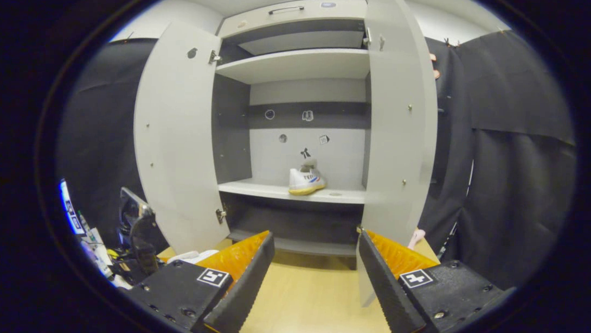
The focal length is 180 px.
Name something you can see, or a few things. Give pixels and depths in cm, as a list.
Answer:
- cabinet [298,66]: 46.4 cm

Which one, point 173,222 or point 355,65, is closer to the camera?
point 173,222

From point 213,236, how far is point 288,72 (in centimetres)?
66.8

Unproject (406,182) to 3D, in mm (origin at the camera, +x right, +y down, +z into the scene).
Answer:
(128, 22, 171)

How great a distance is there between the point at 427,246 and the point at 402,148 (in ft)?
2.485

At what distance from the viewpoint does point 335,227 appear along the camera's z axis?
0.600 meters

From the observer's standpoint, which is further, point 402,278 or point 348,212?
point 348,212

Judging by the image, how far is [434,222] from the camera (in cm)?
82.4

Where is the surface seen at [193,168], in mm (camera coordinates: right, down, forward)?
(-283, 6, 420)

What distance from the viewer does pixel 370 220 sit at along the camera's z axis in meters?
0.337

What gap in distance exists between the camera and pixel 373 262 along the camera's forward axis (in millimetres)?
96

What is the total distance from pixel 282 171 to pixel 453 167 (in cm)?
97.7

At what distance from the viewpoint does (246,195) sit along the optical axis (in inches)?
28.17

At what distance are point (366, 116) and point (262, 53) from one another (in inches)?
22.09

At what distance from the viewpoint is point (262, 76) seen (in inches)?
22.10

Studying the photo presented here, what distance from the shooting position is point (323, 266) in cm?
52.1

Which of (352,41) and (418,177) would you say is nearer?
(418,177)

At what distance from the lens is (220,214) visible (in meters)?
0.521
